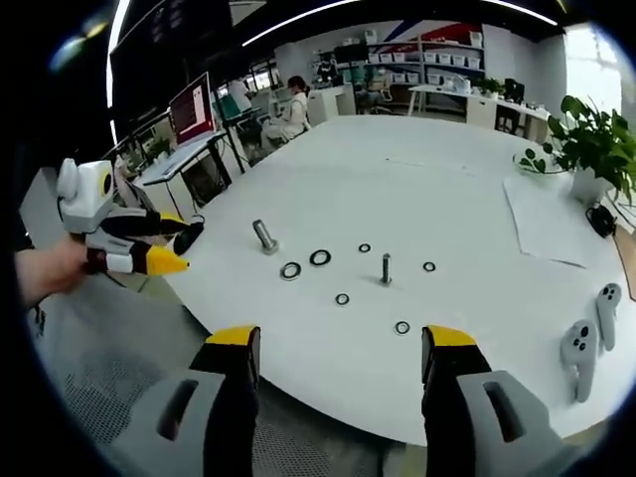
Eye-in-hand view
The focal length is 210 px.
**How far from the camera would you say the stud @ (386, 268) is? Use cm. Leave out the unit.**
26

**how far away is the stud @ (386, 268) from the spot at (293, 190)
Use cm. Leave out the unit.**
36

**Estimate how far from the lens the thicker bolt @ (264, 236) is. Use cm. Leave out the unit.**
36

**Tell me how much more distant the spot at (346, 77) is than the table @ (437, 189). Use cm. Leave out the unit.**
299

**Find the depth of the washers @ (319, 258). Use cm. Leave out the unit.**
35

